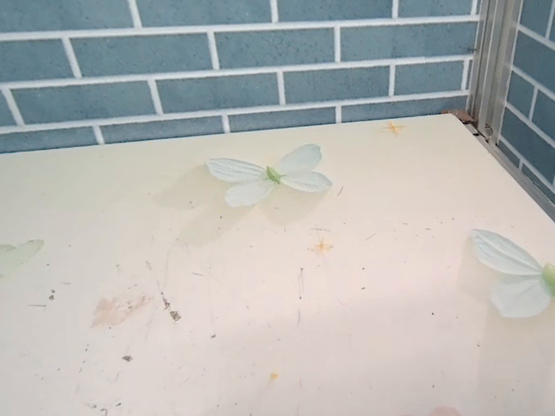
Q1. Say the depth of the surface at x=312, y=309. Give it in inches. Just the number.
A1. 10.9

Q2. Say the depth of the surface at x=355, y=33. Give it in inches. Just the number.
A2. 17.2

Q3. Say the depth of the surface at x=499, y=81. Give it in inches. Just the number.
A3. 17.4

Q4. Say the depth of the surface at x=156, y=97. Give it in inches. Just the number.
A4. 18.3

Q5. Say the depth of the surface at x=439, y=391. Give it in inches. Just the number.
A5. 8.8

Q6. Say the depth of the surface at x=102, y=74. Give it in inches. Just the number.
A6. 17.8

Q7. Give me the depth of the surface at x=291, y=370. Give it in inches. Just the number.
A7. 9.7

